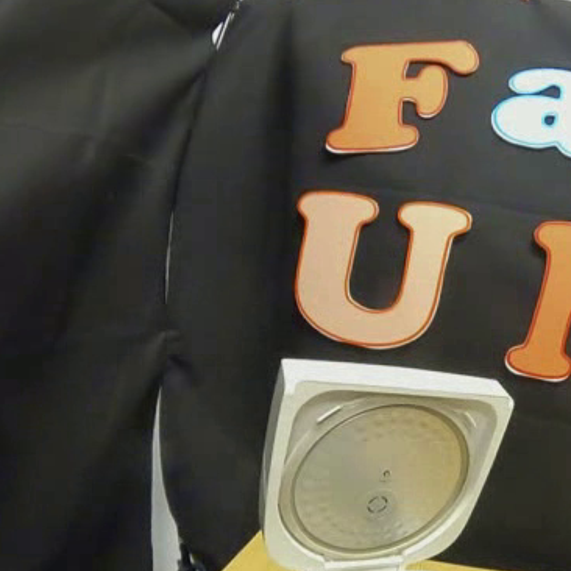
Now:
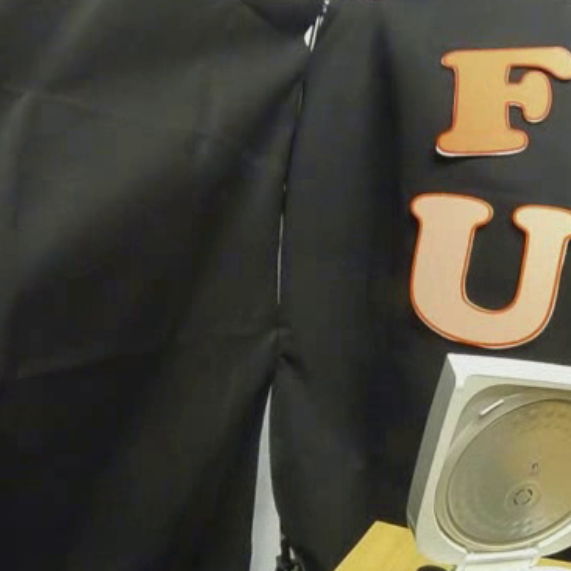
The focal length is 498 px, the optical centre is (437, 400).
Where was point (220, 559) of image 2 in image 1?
[122, 563]
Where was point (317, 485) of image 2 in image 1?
[211, 489]
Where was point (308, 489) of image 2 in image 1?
[202, 492]
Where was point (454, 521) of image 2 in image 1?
[306, 530]
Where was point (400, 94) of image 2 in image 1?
[297, 91]
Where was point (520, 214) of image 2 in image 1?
[405, 211]
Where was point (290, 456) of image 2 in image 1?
[183, 459]
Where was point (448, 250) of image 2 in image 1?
[332, 248]
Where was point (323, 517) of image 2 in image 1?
[219, 520]
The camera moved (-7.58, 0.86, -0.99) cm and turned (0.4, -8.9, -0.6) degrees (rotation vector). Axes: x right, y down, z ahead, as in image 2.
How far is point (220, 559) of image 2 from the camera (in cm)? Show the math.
Match in image 1: (122, 563)
Lens distortion: too large to triangulate
Depth ≈ 96.5 cm
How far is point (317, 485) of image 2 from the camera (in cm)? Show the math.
Match in image 1: (211, 489)
Lens distortion: too large to triangulate
Depth ≈ 108.1 cm
